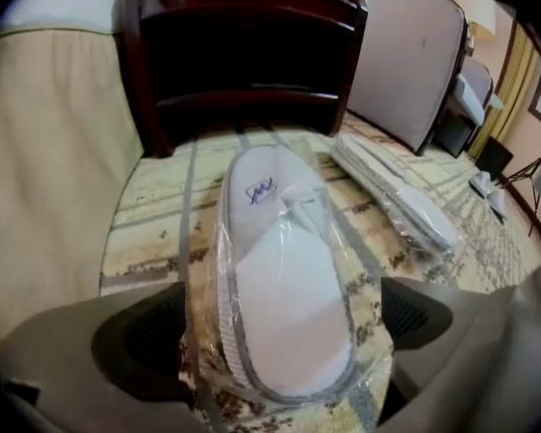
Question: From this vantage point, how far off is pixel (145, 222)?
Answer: 19.3 cm.

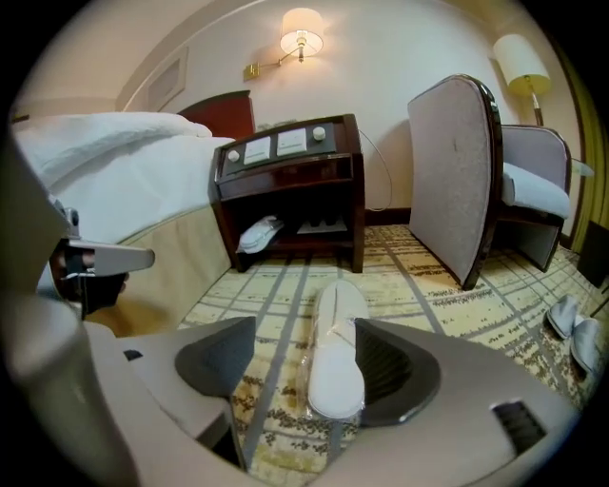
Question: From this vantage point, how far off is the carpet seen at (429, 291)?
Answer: 33.2 cm.

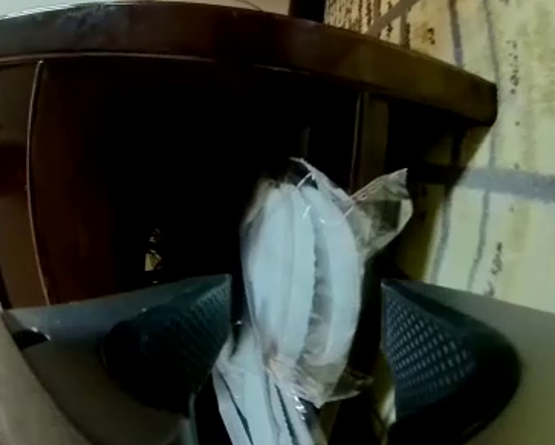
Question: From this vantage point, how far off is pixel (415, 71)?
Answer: 10.0 cm.

